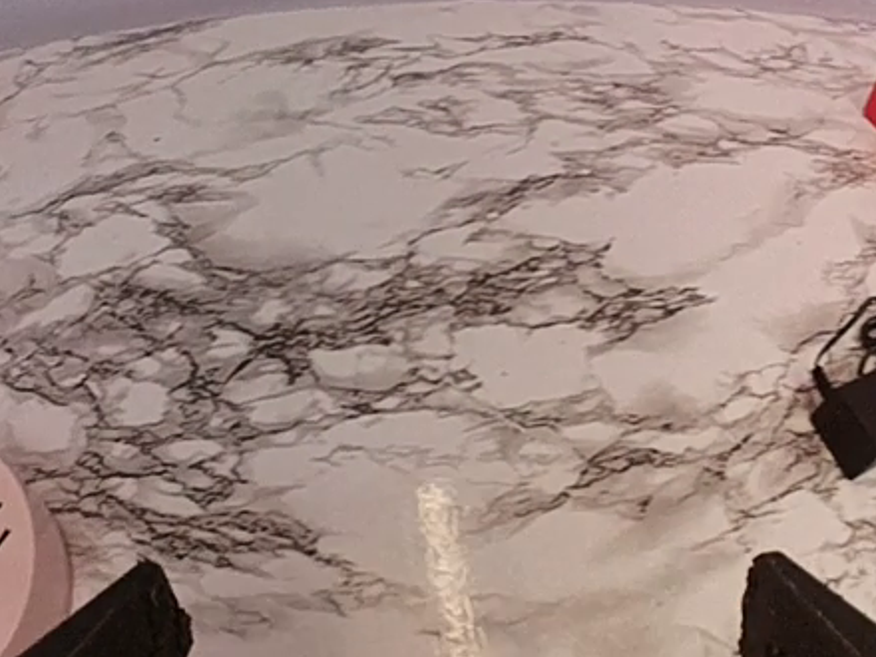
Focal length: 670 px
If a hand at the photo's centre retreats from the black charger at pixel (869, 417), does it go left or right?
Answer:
left
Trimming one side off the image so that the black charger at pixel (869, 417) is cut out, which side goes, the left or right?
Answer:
right
